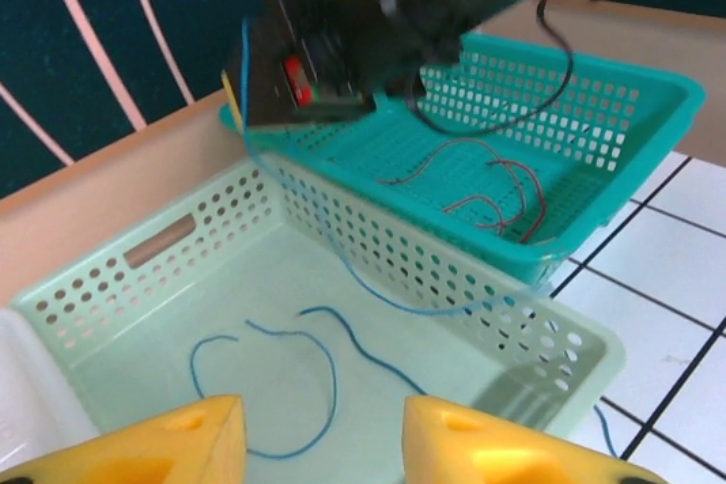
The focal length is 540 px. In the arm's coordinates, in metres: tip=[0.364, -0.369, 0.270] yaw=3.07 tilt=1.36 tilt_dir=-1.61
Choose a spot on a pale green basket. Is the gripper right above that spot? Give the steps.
Pale green basket: at (238, 252)
Where the gripper would land: below the picture
Error right in the picture ~ -0.114 m
Error up in the picture ~ 0.332 m
Picture right, in the arm's axes = (cos(yaw), sin(yaw)) = (cos(3.07), sin(3.07)) = (-0.997, 0.072)
Picture up, in the arm's axes = (-sin(yaw), cos(yaw)) = (-0.072, -0.997)
Move = error right * picture right + error up * picture up = -0.114 * (-0.997, 0.072) + 0.332 * (-0.072, -0.997) = (0.090, -0.339) m
Goal = tip + move = (0.364, -0.369) + (0.090, -0.339) = (0.454, -0.708) m
Length of the move = sqrt(0.090**2 + (-0.339)**2) = 0.351 m
Lined up (within 0.02 m)? 0.351 >= 0.02, so no
